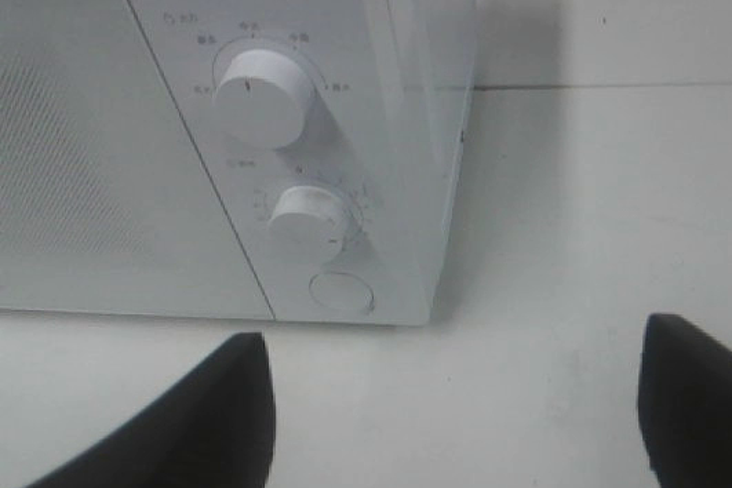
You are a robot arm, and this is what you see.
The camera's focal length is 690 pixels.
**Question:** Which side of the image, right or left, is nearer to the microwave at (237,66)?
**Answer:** left

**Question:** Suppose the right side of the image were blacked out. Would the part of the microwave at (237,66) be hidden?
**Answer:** no

